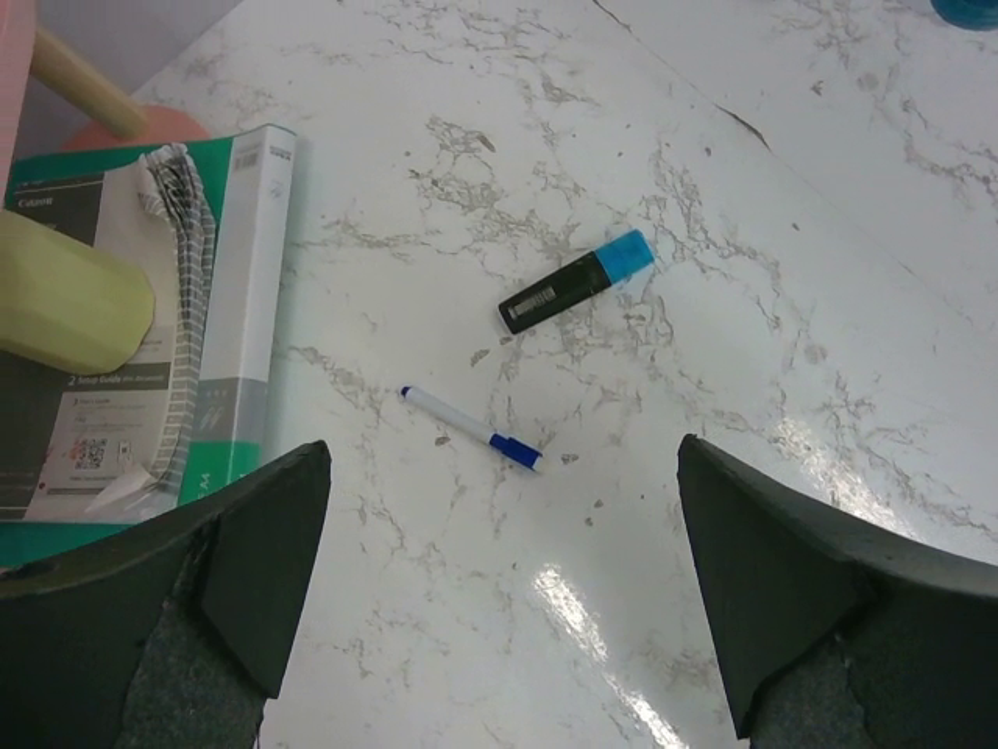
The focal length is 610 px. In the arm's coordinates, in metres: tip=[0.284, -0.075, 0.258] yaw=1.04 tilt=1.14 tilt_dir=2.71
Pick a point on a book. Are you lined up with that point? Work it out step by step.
Book: at (244, 170)
Going straight down, the gripper lands at: (592, 502)
Gap right in the image: about -0.236 m
Gap up in the image: about 0.236 m
Image right, in the arm's axes = (cos(yaw), sin(yaw)) = (cos(1.04), sin(1.04)) = (0.506, 0.862)
Image up, in the arm's axes = (-sin(yaw), cos(yaw)) = (-0.862, 0.506)
Move = gap right * image right + gap up * image up = -0.236 * (0.506, 0.862) + 0.236 * (-0.862, 0.506) = (-0.323, -0.084) m
New position = tip + move = (0.284, -0.075) + (-0.323, -0.084) = (-0.039, -0.159) m
Distance to move = sqrt((-0.323)^2 + (-0.084)^2) = 0.334 m
Lined up (within 0.02 m)? 0.334 >= 0.02, so no
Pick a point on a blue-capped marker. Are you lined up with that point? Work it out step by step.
Blue-capped marker: at (521, 453)
Going straight down, the gripper lands at: (592, 502)
Gap right in the image: about -0.042 m
Gap up in the image: about 0.030 m
Image right, in the arm's axes = (cos(yaw), sin(yaw)) = (cos(1.04), sin(1.04)) = (0.506, 0.862)
Image up, in the arm's axes = (-sin(yaw), cos(yaw)) = (-0.862, 0.506)
Move = gap right * image right + gap up * image up = -0.042 * (0.506, 0.862) + 0.030 * (-0.862, 0.506) = (-0.047, -0.021) m
New position = tip + move = (0.284, -0.075) + (-0.047, -0.021) = (0.237, -0.096) m
Distance to move = sqrt((-0.047)^2 + (-0.021)^2) = 0.051 m
Lined up (within 0.02 m)? 0.051 >= 0.02, so no
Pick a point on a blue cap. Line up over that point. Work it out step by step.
Blue cap: at (626, 256)
Going straight down, the gripper lands at: (592, 502)
Gap right in the image: about 0.030 m
Gap up in the image: about 0.154 m
Image right, in the arm's axes = (cos(yaw), sin(yaw)) = (cos(1.04), sin(1.04)) = (0.506, 0.862)
Image up, in the arm's axes = (-sin(yaw), cos(yaw)) = (-0.862, 0.506)
Move = gap right * image right + gap up * image up = 0.030 * (0.506, 0.862) + 0.154 * (-0.862, 0.506) = (-0.118, 0.104) m
New position = tip + move = (0.284, -0.075) + (-0.118, 0.104) = (0.166, 0.029) m
Distance to move = sqrt((-0.118)^2 + 0.104^2) = 0.157 m
Already lined up (within 0.02 m)? 0.157 >= 0.02, so no
